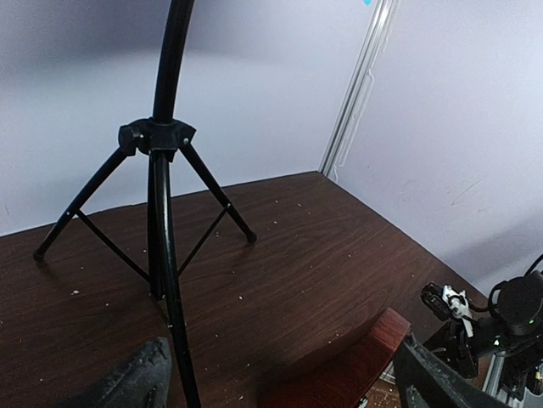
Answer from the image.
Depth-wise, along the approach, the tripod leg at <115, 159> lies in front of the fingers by 0.182 m.
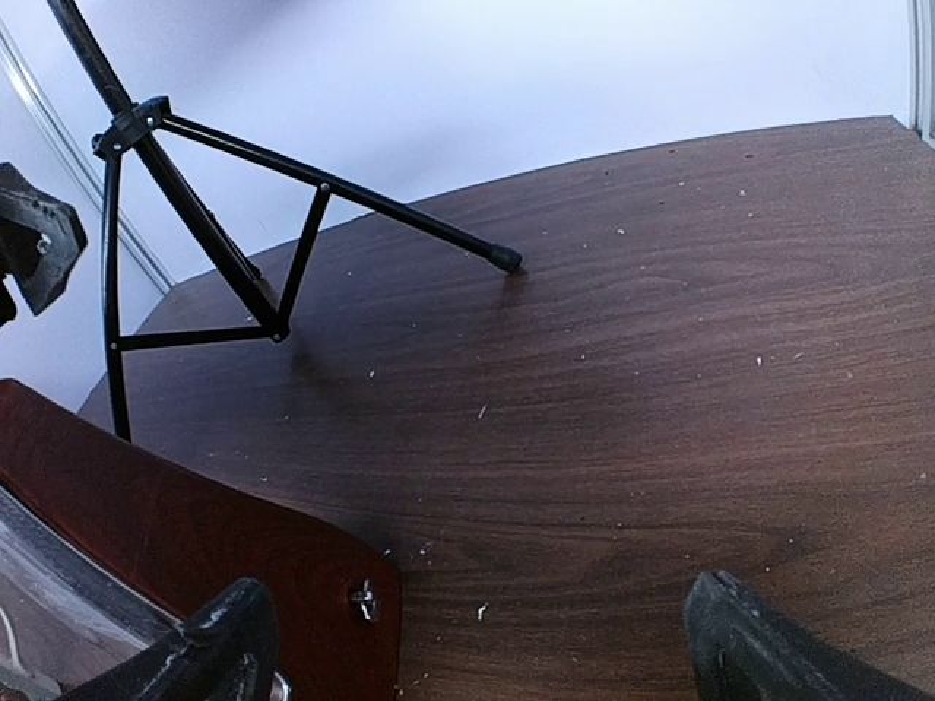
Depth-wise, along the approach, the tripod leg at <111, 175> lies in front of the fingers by 0.247 m.
